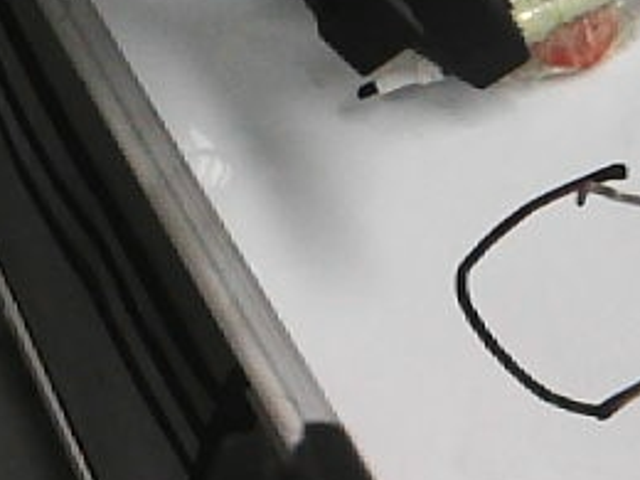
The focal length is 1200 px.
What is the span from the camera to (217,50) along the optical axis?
1.508 feet

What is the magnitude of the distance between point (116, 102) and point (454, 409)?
17.6 cm

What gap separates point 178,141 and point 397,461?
0.146 metres

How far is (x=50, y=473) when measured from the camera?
1.197 meters

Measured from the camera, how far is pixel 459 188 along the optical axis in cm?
41.1

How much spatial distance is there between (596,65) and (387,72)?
0.070 meters

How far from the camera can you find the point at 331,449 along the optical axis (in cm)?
10.9

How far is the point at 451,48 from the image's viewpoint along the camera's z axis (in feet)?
1.247

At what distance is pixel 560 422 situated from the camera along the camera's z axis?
37.8cm

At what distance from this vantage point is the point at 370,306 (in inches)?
16.13

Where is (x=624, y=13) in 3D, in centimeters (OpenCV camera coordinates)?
(10.2, -7.6, 40.5)

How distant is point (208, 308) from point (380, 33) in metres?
0.143

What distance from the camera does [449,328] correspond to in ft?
1.310

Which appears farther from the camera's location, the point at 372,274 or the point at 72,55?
the point at 72,55

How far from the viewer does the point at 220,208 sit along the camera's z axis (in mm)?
435

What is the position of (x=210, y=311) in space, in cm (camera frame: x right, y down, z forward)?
(-3.9, 2.5, 42.6)

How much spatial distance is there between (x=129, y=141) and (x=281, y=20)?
0.242ft

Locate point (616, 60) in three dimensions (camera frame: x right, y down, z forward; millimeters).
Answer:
(99, -60, 402)

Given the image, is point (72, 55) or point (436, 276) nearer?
point (436, 276)

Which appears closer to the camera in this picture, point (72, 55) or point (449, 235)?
point (449, 235)

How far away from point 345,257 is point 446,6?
9.8cm
